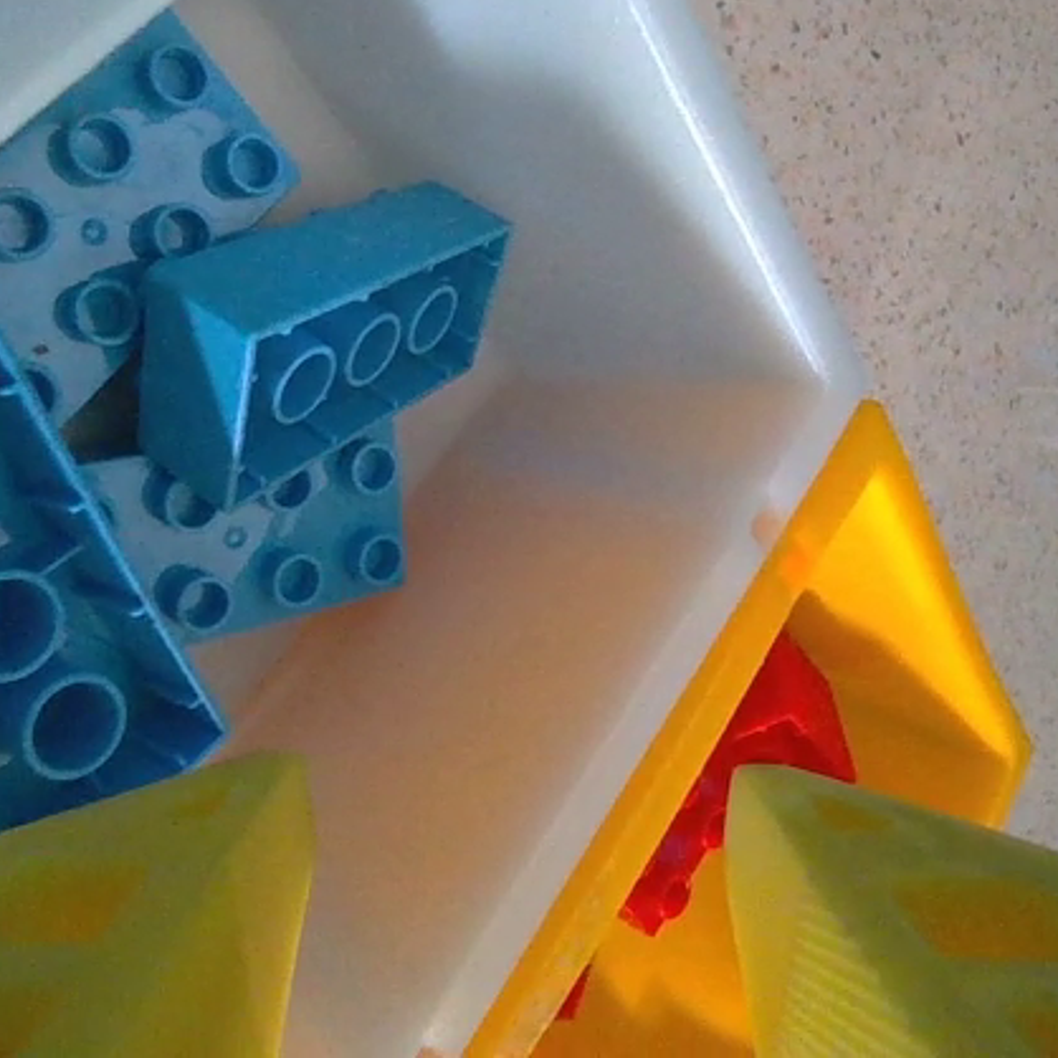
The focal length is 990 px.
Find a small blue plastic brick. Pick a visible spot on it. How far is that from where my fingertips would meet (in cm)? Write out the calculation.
Where the fingertips would meet: pixel (516, 811), depth ≈ 9.3 cm
Small blue plastic brick: pixel (297, 335), depth ≈ 14.2 cm
Ahead = object depth - fingertip depth = 14.2 - 9.3 = 4.9 cm
Right of the fingertips ≈ -3.1 cm
Down from the fingertips ≈ -5.1 cm
Straight-line distance = sqrt(ahead^2 + right^2 + down^2) = sqrt(4.9^2 + (-3.1)^2 + (-5.1)^2) = 7.7 cm
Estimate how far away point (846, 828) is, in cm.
7.5
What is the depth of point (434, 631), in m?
0.171
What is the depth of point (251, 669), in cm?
18.1
